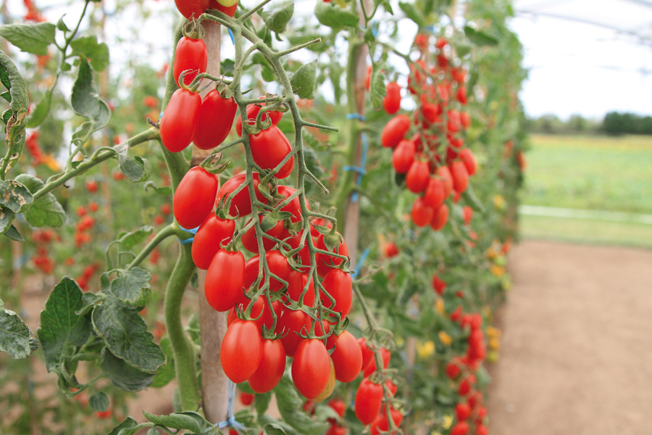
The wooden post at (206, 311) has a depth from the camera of 46.1 cm.
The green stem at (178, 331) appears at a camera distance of 48.1 cm.
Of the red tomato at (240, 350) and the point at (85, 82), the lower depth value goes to the red tomato at (240, 350).
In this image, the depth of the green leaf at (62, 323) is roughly 45.0 cm.
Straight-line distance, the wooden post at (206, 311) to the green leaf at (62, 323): 10.2 cm.
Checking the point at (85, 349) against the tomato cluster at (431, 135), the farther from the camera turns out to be the tomato cluster at (431, 135).
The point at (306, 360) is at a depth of 37.5 cm.
